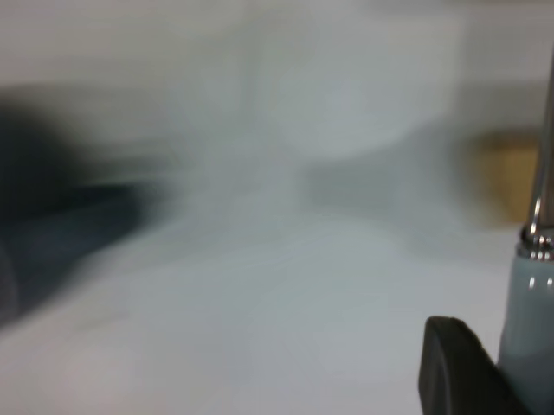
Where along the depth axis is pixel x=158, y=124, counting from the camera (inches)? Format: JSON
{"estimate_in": 9.2}
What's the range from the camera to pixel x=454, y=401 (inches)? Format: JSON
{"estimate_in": 3.5}
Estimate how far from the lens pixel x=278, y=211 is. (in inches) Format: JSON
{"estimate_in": 9.4}
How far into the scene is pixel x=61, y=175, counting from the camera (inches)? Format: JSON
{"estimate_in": 10.0}
